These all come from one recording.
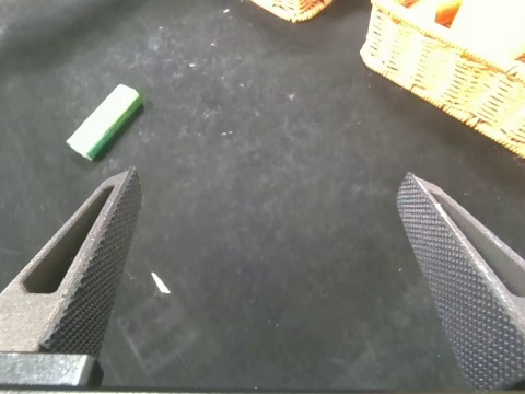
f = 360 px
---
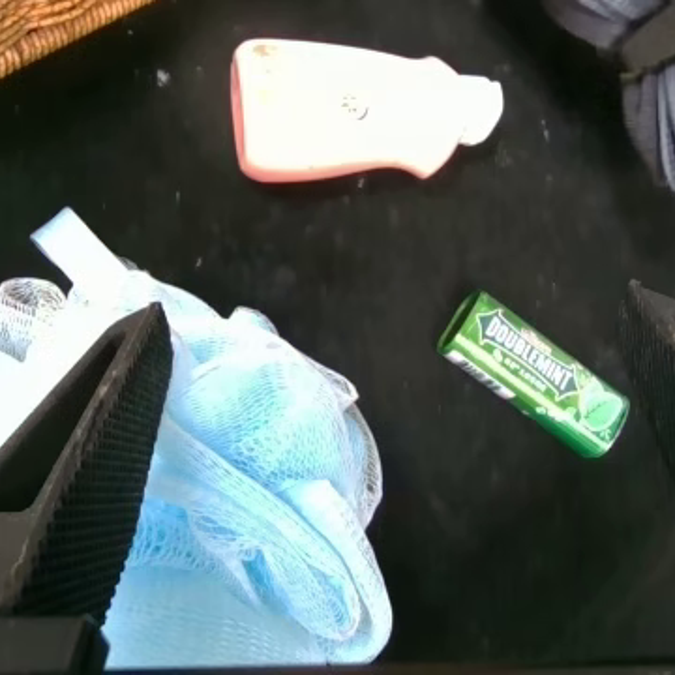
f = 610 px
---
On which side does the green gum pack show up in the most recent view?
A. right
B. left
A. right
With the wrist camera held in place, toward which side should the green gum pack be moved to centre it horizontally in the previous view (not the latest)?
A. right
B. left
A. right
